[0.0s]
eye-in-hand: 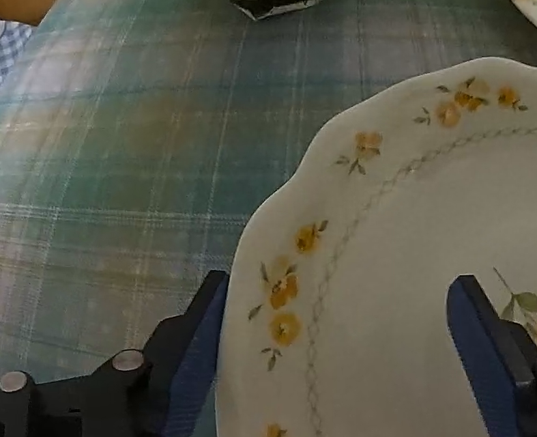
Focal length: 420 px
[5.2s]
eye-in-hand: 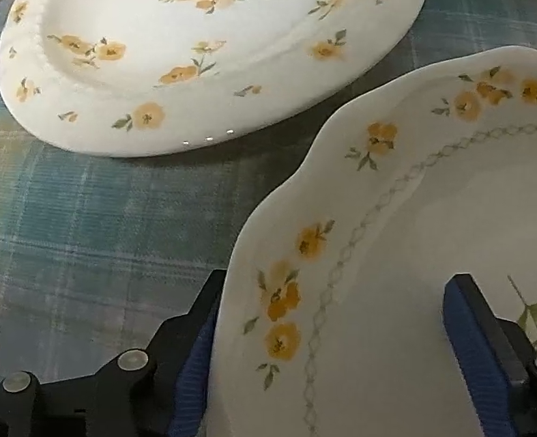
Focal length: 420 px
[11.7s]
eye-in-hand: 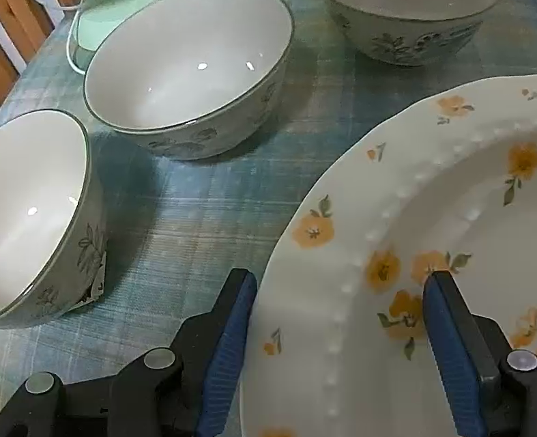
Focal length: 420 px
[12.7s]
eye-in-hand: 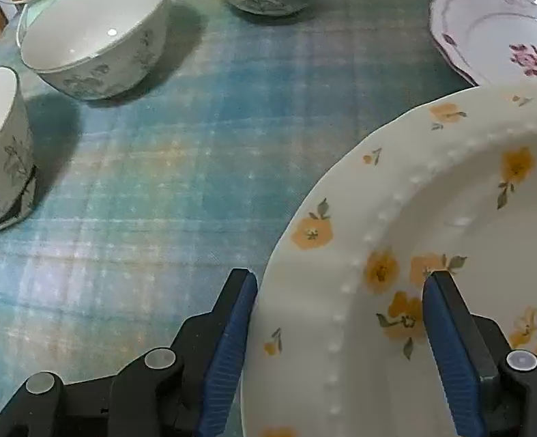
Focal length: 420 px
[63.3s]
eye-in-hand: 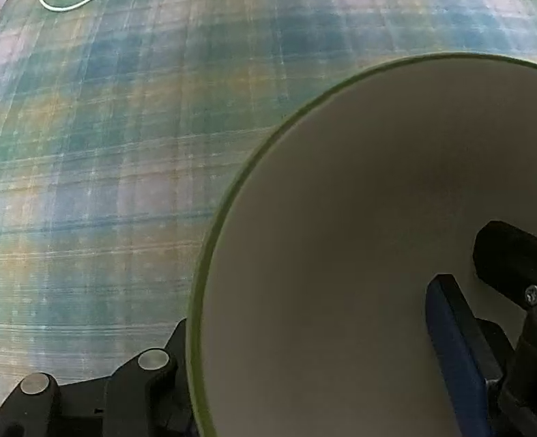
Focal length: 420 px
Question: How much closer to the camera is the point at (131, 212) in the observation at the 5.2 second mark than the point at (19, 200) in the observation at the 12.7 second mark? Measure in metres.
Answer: 0.109 meters.

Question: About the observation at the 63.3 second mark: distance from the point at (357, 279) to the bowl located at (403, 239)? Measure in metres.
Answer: 0.018 meters.

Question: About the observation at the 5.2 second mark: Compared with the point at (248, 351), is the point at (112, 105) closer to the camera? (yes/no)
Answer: No.

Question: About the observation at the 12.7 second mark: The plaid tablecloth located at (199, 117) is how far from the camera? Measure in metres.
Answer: 0.279 meters.

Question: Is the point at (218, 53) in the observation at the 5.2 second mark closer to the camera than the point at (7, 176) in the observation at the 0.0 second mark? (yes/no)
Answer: Yes.

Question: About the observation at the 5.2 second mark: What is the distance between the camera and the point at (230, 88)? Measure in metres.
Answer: 0.124 meters.

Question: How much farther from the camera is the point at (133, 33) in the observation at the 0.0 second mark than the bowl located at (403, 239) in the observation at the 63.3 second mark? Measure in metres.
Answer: 0.109 meters.

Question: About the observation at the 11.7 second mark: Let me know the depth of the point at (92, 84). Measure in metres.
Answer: 0.217 meters.

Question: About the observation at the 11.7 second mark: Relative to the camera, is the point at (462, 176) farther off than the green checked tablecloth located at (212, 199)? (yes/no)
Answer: No.

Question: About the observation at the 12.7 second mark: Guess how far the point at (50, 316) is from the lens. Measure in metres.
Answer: 0.226 meters.

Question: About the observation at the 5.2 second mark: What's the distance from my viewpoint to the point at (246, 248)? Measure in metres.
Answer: 0.104 meters.

